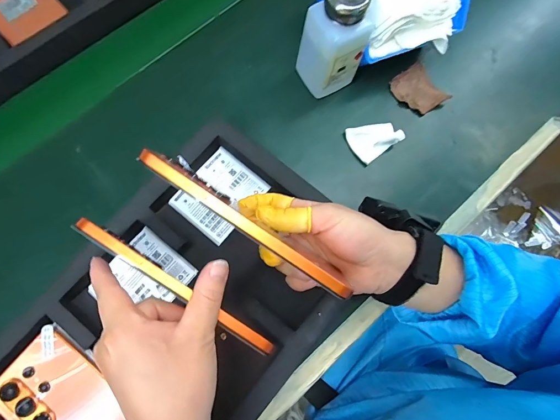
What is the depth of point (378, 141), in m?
0.34
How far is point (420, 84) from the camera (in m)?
0.35
